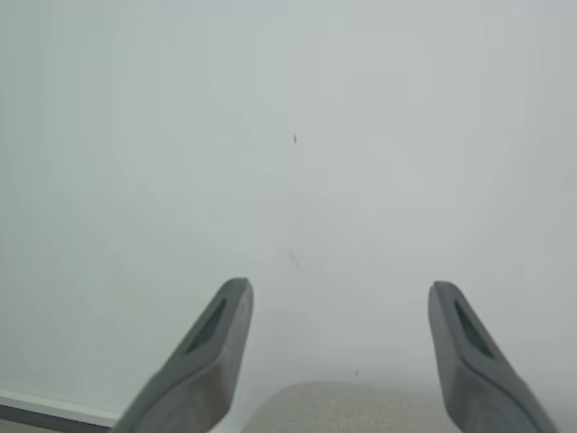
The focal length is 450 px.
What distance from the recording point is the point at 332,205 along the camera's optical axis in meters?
0.581

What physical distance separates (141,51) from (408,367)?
0.553 meters

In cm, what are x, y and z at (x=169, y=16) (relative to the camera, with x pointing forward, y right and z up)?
(53.9, -13.1, 22.0)

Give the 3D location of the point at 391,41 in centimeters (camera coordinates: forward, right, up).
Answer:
(50.1, 11.2, 19.0)

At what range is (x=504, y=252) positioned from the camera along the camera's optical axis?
557mm

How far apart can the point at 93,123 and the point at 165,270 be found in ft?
0.693

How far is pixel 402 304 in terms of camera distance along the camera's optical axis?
614mm

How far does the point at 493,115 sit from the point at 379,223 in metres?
0.187

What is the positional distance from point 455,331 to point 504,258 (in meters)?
0.536

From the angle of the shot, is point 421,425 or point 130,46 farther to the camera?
point 130,46

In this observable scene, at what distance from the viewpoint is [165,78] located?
56.5cm

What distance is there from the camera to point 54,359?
2.524 feet

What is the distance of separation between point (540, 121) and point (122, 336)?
66.9cm

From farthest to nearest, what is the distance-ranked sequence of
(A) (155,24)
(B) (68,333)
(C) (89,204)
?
(B) (68,333), (C) (89,204), (A) (155,24)

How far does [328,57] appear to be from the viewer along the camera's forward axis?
1.709 ft

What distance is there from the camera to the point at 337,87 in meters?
0.530

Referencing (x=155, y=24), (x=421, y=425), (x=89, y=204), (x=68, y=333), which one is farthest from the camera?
(x=68, y=333)

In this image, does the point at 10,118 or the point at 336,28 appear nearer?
the point at 336,28

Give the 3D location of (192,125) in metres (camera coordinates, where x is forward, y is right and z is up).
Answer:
(0.579, -0.117, 0.108)

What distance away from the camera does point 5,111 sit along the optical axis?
617 millimetres

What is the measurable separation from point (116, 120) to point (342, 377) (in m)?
0.480

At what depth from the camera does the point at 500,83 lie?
0.491 metres

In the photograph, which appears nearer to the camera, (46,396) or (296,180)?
(296,180)
